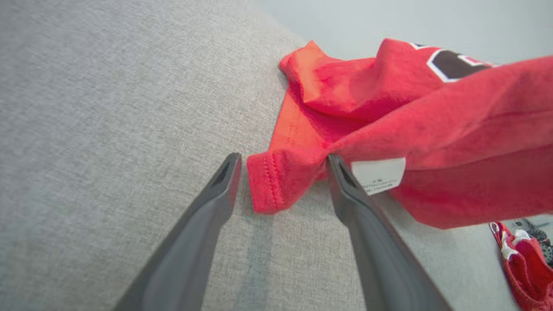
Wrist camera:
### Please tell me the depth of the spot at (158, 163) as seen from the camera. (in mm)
That's 108 millimetres.

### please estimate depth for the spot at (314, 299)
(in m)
That's 0.13 metres.

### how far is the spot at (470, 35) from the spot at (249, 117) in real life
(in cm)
Roughly 65 centimetres.

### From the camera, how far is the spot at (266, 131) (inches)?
Somewhere near 6 inches.

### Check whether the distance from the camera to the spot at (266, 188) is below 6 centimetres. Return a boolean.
False

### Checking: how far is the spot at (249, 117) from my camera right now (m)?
I'd estimate 0.16 metres.

